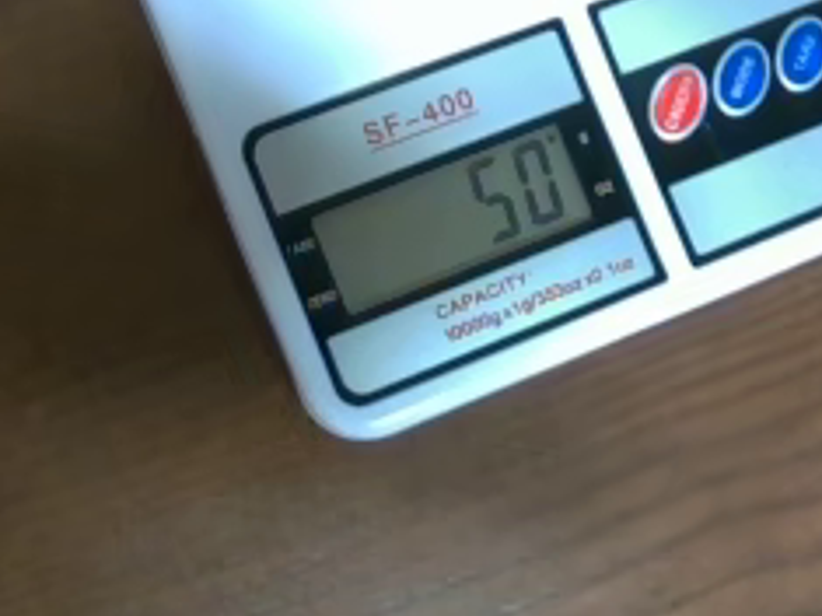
- Would you need to add to the scale near [582, 82]'s x-coordinate to reach the centre's x? Answer in JSON.
- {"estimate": "no"}
- To set a sponge in the opposite half of the image from the part of the scale near [582, 82], should the robot put it in the left or right half? Answer in JSON.
- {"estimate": "left"}
